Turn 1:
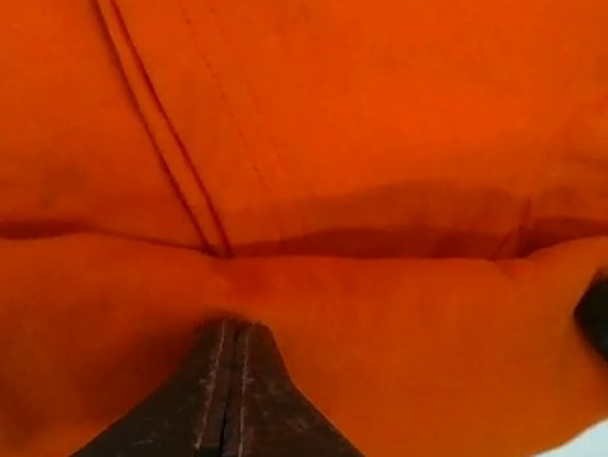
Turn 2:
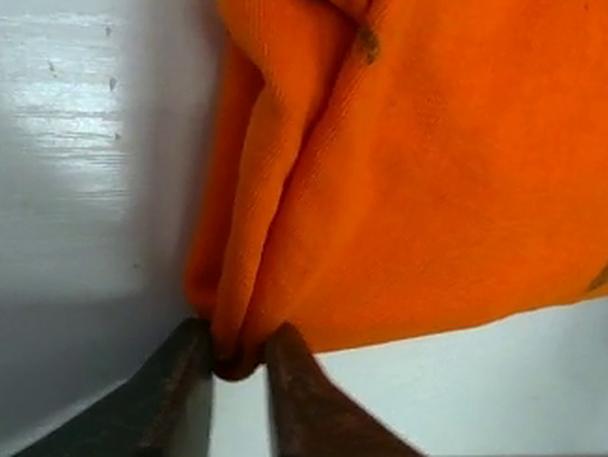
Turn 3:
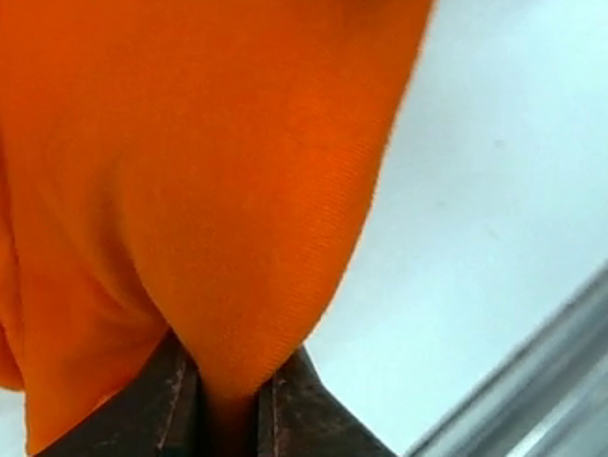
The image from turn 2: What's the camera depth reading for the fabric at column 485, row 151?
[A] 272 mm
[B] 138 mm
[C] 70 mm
B
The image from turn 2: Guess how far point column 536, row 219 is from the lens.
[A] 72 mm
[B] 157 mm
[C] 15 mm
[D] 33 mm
B
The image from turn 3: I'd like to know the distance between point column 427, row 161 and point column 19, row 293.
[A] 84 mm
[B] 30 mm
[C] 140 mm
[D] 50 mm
C
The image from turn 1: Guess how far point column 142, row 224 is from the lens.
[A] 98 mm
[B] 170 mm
B
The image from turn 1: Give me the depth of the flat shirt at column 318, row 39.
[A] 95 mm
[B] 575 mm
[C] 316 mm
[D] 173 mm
D
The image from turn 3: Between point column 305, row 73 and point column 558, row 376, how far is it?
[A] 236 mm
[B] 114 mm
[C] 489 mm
A
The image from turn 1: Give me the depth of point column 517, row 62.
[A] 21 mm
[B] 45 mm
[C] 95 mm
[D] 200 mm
D
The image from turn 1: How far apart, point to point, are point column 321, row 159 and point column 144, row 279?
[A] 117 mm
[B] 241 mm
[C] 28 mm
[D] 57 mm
D
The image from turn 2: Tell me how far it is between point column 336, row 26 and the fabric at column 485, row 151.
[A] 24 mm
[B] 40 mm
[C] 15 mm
B
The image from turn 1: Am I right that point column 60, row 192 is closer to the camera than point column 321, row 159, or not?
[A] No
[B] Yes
B
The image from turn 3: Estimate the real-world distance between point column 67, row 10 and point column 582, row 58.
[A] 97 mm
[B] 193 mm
B
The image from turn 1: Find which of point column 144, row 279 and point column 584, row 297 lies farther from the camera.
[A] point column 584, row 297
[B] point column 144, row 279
A
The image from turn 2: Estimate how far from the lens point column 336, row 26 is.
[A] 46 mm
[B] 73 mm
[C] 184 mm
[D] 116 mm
D
